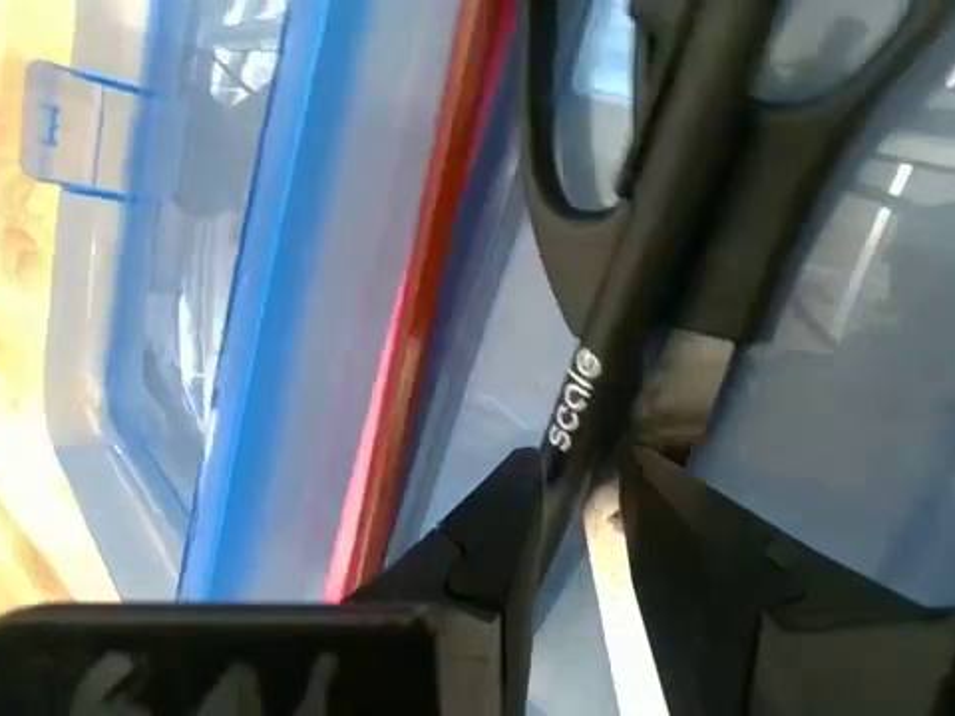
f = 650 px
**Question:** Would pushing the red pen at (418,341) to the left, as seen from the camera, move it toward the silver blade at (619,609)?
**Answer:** No.

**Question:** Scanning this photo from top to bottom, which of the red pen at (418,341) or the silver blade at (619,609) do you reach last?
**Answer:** The silver blade.

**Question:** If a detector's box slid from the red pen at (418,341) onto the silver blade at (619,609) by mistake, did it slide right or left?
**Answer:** Right.

